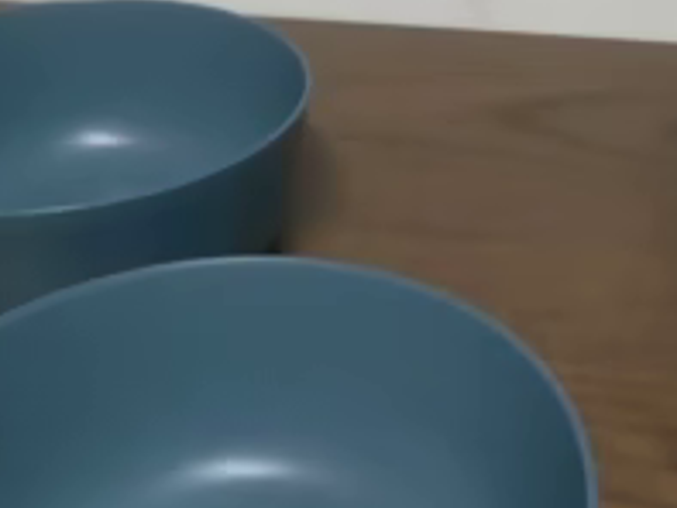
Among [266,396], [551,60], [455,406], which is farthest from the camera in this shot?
[551,60]

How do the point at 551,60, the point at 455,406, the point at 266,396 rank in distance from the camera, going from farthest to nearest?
the point at 551,60 > the point at 266,396 > the point at 455,406

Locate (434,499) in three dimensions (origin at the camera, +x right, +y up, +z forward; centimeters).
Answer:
(2.7, -6.7, 30.9)

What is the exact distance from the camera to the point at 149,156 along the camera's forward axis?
1.617 feet

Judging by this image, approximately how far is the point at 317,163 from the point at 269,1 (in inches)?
6.49

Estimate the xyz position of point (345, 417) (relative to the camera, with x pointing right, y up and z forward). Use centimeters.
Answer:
(0.3, -4.6, 32.7)

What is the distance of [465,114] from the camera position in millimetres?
529

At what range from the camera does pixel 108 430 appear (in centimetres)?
32.6

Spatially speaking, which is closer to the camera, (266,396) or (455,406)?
(455,406)

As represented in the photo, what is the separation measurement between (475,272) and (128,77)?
0.575 ft

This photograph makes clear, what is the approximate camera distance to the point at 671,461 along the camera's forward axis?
13.16 inches

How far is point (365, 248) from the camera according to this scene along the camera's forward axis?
440mm

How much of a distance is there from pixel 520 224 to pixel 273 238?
9.9cm

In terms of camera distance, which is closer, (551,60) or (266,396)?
(266,396)

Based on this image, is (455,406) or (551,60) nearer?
(455,406)

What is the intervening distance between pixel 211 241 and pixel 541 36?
28.9 centimetres

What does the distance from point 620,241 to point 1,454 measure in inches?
9.41

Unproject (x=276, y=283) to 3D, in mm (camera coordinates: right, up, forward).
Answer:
(-16, -8, 321)

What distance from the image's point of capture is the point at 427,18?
2.006 feet

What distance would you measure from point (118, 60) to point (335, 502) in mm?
242

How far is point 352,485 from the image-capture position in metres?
0.325

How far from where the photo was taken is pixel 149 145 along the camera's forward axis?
49.5cm

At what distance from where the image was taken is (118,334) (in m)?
0.320
